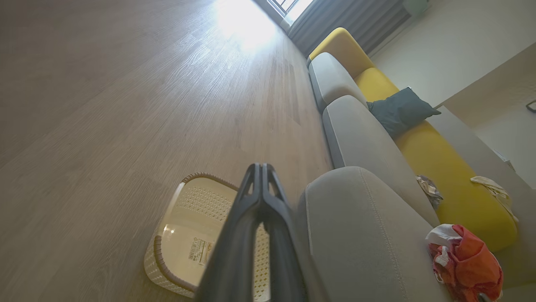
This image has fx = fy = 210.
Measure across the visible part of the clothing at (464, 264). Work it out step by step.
True size ≈ 14.2 cm
Endpoints: (440, 283), (487, 247)
Size in the image = √((487 - 440)² + (283 - 247)²) = 59 px
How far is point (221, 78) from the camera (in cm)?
105.7
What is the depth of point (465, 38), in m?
1.916
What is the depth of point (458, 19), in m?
2.093
